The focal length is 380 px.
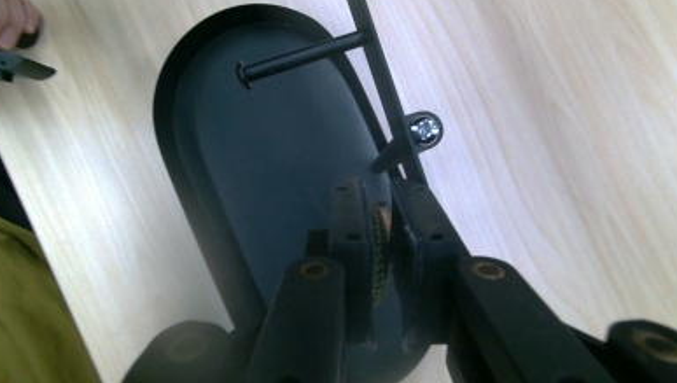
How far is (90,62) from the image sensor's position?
11.99 inches

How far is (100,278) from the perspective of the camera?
1.004 feet

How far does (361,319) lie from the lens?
0.08 metres

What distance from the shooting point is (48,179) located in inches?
12.08

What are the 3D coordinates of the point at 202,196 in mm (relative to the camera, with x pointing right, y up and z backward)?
(-108, -4, -301)

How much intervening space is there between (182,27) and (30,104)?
13.8cm

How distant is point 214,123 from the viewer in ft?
0.99

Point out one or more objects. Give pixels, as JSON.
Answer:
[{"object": "green cord", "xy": [376, 240]}]

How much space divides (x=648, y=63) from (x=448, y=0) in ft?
0.54

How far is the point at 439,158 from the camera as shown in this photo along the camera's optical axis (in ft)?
0.98

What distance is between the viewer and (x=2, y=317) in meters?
0.34

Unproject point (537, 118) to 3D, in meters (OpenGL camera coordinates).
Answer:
(0.157, 0.058, -0.294)

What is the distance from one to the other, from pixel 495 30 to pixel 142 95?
28.5cm

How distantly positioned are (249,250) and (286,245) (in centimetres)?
3.0

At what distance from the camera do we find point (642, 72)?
0.952ft
